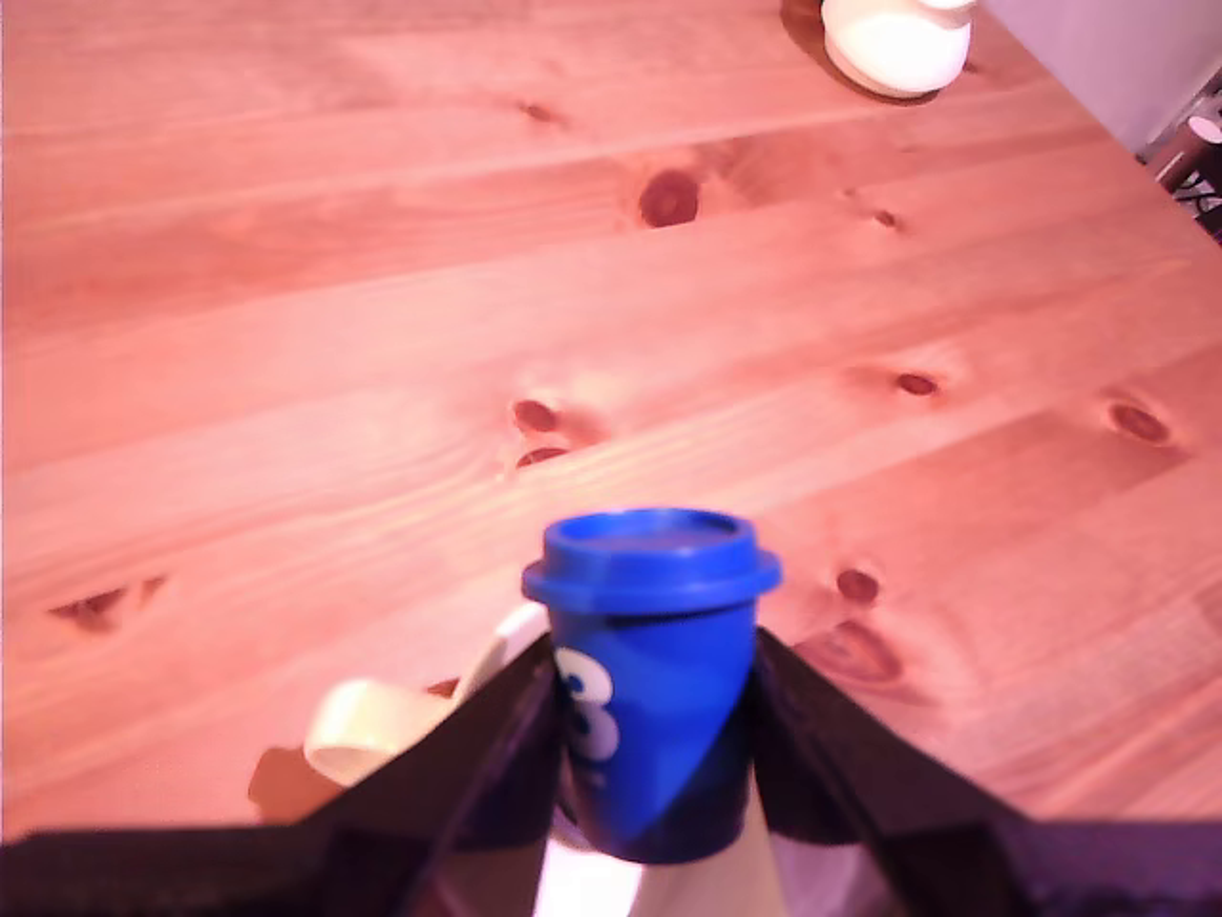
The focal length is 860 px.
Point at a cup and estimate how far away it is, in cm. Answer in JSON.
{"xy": [646, 591], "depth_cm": 10.2}
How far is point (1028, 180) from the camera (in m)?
0.469
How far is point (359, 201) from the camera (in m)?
0.347
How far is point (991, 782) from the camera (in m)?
0.279
